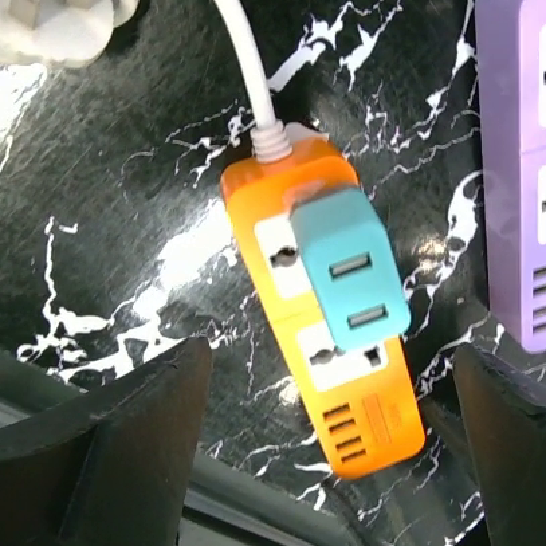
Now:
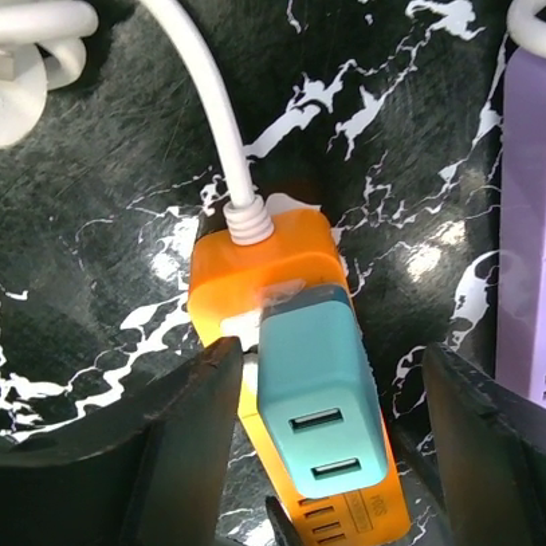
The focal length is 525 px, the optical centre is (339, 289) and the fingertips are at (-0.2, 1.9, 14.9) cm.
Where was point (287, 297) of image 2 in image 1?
[311, 193]
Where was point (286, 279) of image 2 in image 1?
[308, 180]
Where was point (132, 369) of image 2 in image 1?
[168, 300]
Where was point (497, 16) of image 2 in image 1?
out of view
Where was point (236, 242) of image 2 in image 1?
[261, 160]
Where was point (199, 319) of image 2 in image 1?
[234, 224]
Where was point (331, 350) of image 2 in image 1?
[357, 212]
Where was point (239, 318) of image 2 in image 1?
[270, 220]
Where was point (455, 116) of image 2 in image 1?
[436, 49]
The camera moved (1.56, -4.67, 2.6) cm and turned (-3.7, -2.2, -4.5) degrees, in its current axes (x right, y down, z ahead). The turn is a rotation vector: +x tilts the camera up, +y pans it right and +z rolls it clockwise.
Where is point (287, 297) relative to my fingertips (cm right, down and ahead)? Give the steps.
In image 1: (311, 193)
Lens distortion: small
Without the rotation = (311, 193) rotated by (3.7, 2.2, 4.5) degrees = (340, 157)
Parallax in y = 157 - 297 = -140 px
Pixels from centre = 157 - 289 = -132 px
Depth = (focal length * move down - pixels from centre * move ahead) / parallax = (525 * (-4.67) - (-132) * 2.6) / (-140) = (-2451.75 - (-343.2)) / (-140) = -2108.55 / (-140) = 15.1 cm
Right of the camera = (x - centre x) * depth / focal length = (287 - 339) * 15.1 / 525 = -1.5 cm
Down from the camera = (y - centre y) * depth / focal length = (297 - 289) * 15.1 / 525 = 0.2 cm
From the fingertips = (right, down, depth) - fingertips = (-1.5, 0.2, 15.1) - (-0.2, 1.9, 14.9) = (-1.3, -1.7, 0.2) cm
Between the fingers? maybe
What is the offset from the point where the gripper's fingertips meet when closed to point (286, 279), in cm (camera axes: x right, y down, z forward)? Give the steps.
In image 1: (308, 180)
Lens distortion: small
Without the rotation = (308, 180) rotated by (3.7, 2.2, 4.5) degrees = (338, 143)
Parallax in y = 143 - 279 = -136 px
Pixels from centre = 143 - 289 = -146 px
Depth = (focal length * move down - pixels from centre * move ahead) / parallax = (525 * (-4.67) - (-146) * 2.6) / (-136) = (-2451.75 - (-379.6)) / (-136) = -2072.15 / (-136) = 15.2 cm
Right of the camera = (x - centre x) * depth / focal length = (286 - 339) * 15.2 / 525 = -1.5 cm
Down from the camera = (y - centre y) * depth / focal length = (279 - 289) * 15.2 / 525 = -0.3 cm
From the fingertips = (right, down, depth) - fingertips = (-1.5, -0.3, 15.2) - (-0.2, 1.9, 14.9) = (-1.3, -2.2, 0.3) cm
Between the fingers? no
